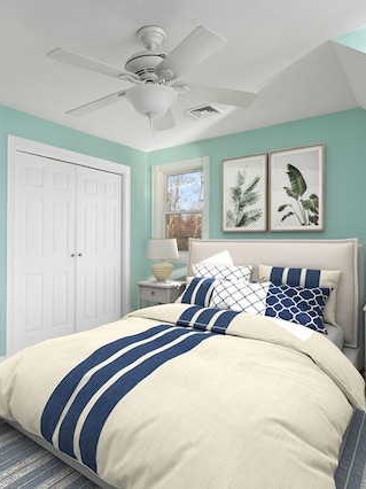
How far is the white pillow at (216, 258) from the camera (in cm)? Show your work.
Endpoints: (198, 262), (233, 265)
True span ≈ 37.9 cm
Apparent span = √((233 − 198)² + (265 − 262)²) = 35 px
Focal length ≈ 350 px
Distance = focal length × true span / apparent span = 350 × 37.9 / 35 = 379.0 cm
